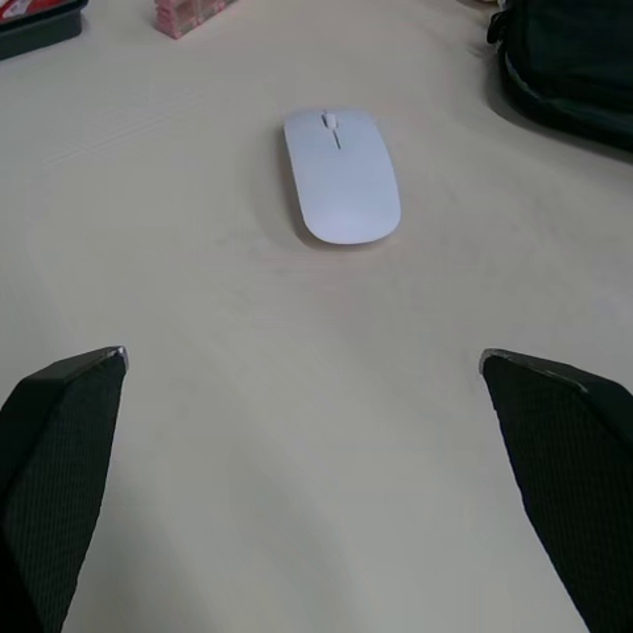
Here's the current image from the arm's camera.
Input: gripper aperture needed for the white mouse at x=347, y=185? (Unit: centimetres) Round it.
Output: 6 centimetres.
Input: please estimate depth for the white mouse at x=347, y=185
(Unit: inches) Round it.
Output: 11 inches.
